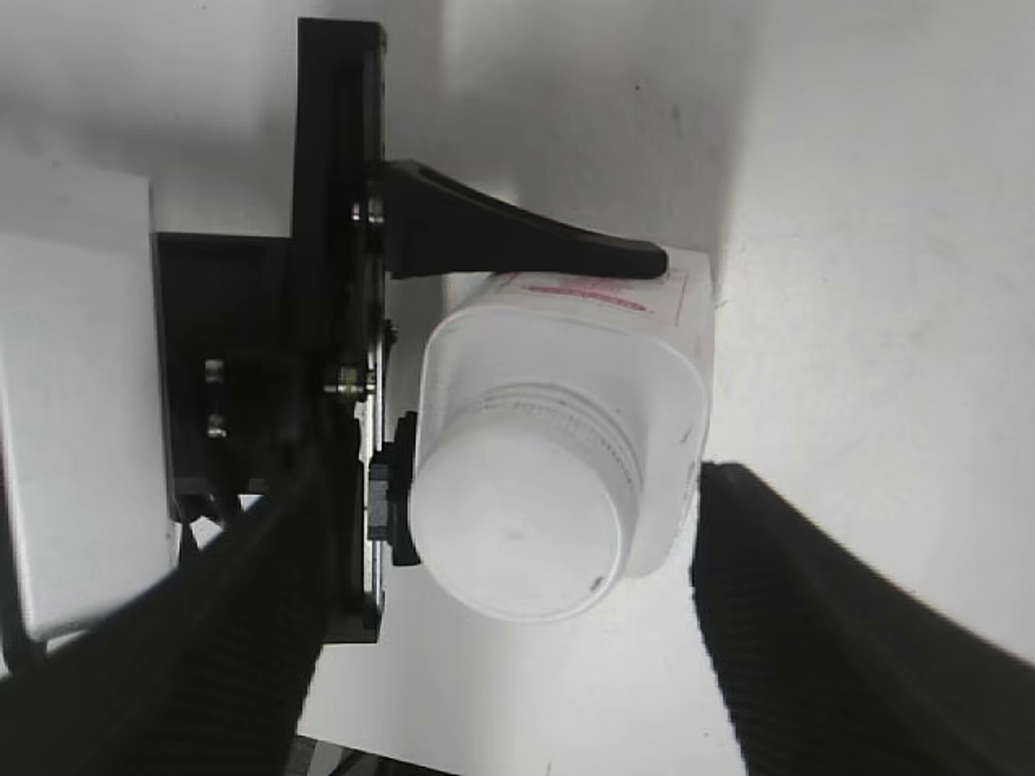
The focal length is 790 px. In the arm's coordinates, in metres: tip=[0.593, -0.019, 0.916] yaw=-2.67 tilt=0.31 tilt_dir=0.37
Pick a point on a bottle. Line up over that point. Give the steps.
Bottle: pixel (566, 383)
Spot straight below the gripper: (526, 499)
Error right in the image ≈ 0.002 m
Error up in the image ≈ 0.010 m
Image right, in the arm's axes = (cos(yaw), sin(yaw)) = (cos(-2.67), sin(-2.67)) = (-0.891, -0.454)
Image up, in the arm's axes = (-sin(yaw), cos(yaw)) = (0.454, -0.891)
Move = error right * image right + error up * image up = 0.002 * (-0.891, -0.454) + 0.010 * (0.454, -0.891) = (0.003, -0.010) m
Goal = tip + move = (0.593, -0.019) + (0.003, -0.010) = (0.596, -0.029) m
Length of the move = sqrt(0.003^2 + (-0.010)^2) = 0.010 m
Lined up already (within 0.02 m)? 0.010 < 0.02, so yes
